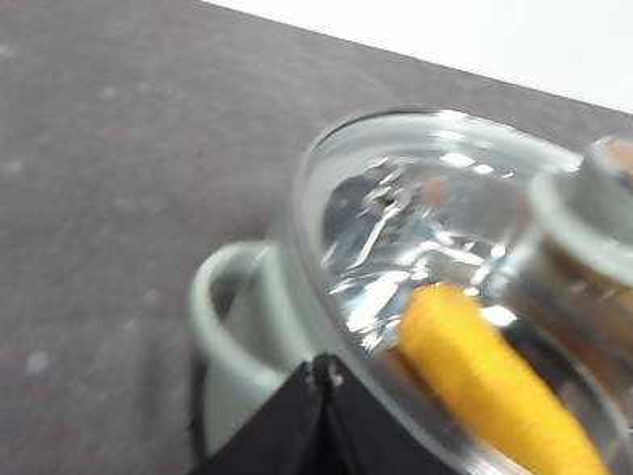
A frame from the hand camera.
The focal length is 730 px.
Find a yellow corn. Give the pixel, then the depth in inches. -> x=496, y=395, 12.7 inches
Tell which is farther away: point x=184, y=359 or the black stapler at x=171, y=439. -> Black stapler not visible
